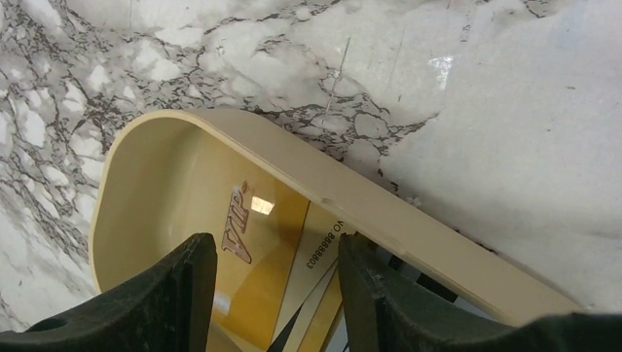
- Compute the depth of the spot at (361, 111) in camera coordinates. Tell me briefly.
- 15 cm.
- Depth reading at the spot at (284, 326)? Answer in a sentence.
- The camera is 17 cm from the spot at (284, 326).
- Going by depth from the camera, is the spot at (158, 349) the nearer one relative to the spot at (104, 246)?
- Yep.
